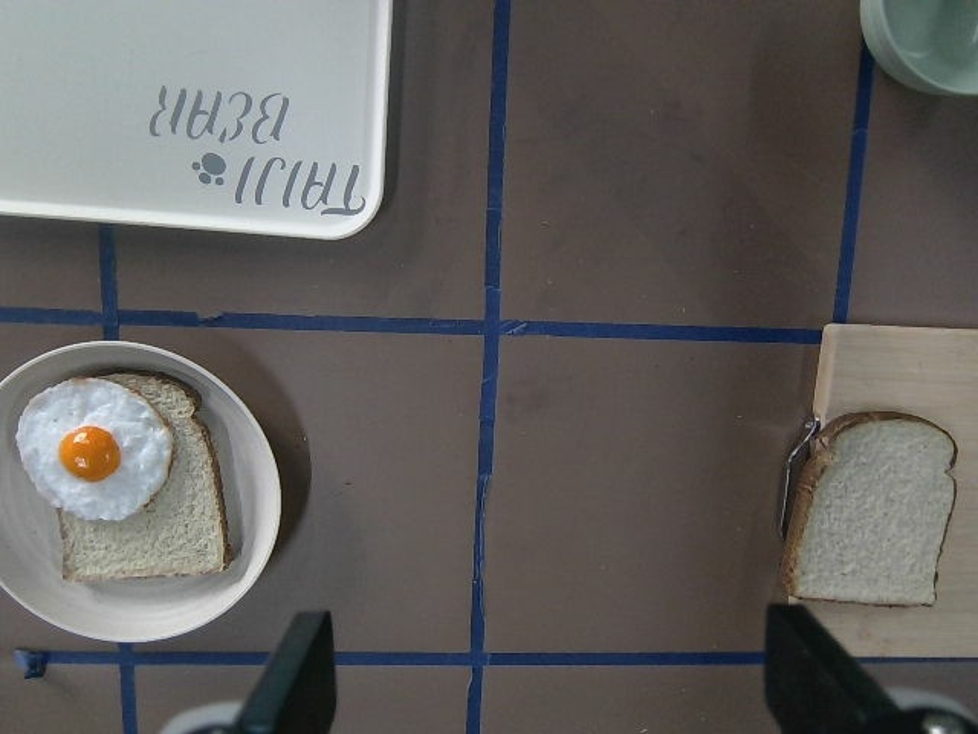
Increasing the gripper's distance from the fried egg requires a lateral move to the right.
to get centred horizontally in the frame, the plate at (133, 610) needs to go right.
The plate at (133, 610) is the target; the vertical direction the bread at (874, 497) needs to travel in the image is down.
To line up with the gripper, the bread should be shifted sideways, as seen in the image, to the left.
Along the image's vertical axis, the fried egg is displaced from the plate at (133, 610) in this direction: up.
